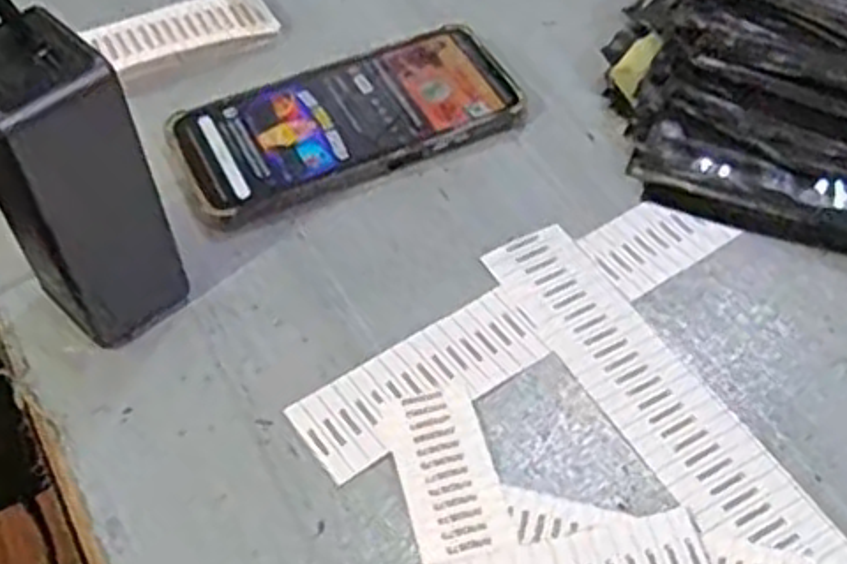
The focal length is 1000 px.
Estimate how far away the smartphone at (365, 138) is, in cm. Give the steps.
Edges: (186, 177), (500, 63)
Actual span parallel to the image plane ≈ 17.1 cm
Span in the image = √((500 - 186)² + (177 - 63)²) = 334 px
Distance = focal length × actual span / span in the image = 1000 × 17.1 / 334 = 51.2 cm
